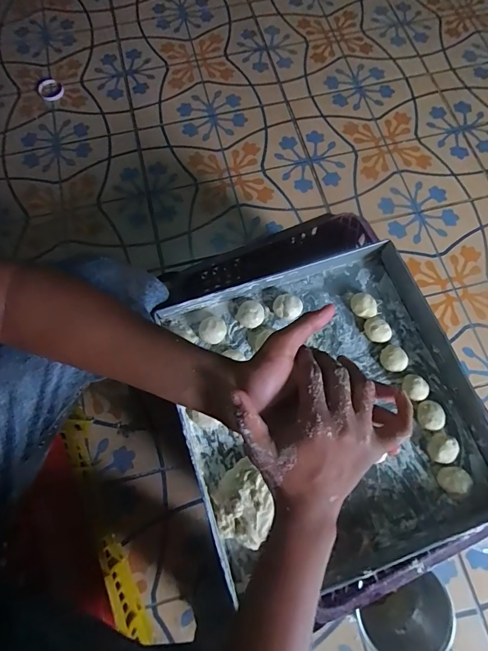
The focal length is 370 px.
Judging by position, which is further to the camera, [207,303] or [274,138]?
[274,138]

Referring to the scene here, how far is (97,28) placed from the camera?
1219 millimetres

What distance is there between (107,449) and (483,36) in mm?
1728

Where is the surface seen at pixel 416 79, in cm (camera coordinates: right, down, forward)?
(56.0, -80.3, 118.6)

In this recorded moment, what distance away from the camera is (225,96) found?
3.777ft

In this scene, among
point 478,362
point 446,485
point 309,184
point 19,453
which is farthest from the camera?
point 309,184

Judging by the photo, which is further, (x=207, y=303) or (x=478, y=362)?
(x=478, y=362)

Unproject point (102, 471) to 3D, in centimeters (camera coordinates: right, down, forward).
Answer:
(-32.5, 33.1, 87.0)

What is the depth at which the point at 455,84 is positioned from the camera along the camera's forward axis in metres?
1.189

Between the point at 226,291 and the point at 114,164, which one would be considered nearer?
the point at 226,291

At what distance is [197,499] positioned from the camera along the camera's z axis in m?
0.848

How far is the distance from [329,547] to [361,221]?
600 millimetres

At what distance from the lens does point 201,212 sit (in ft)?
3.435

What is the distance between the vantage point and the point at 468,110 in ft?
3.817

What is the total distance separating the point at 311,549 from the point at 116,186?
3.481ft

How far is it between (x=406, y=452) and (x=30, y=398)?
553 mm

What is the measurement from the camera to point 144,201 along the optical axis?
1072mm

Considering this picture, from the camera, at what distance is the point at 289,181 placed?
1.083 meters

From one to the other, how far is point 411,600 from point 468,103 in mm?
1373

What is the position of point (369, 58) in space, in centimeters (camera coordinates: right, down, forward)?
(41.4, -88.9, 119.9)

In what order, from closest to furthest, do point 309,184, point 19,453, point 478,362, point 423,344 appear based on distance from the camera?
point 19,453
point 423,344
point 478,362
point 309,184

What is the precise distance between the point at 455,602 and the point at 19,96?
6.031 feet

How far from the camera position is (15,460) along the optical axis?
447 mm
